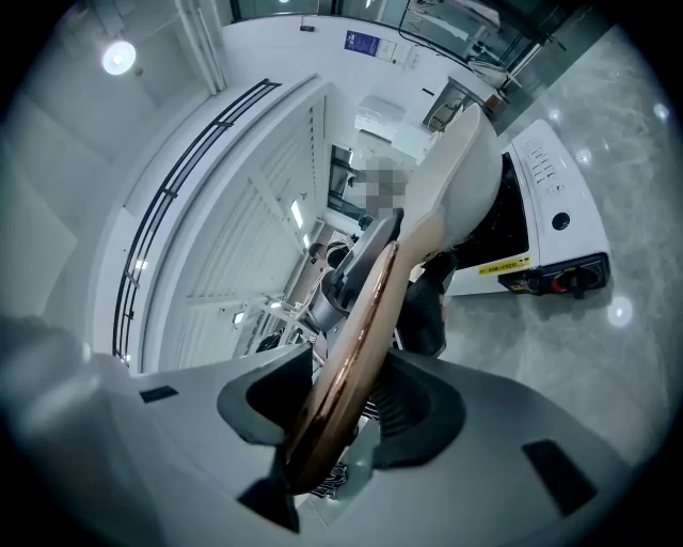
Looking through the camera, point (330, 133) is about 2.46 m away.
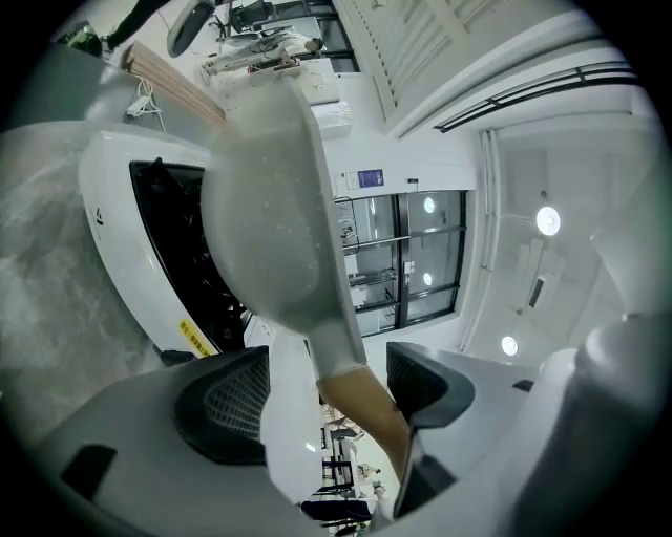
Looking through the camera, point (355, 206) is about 2.62 m away.
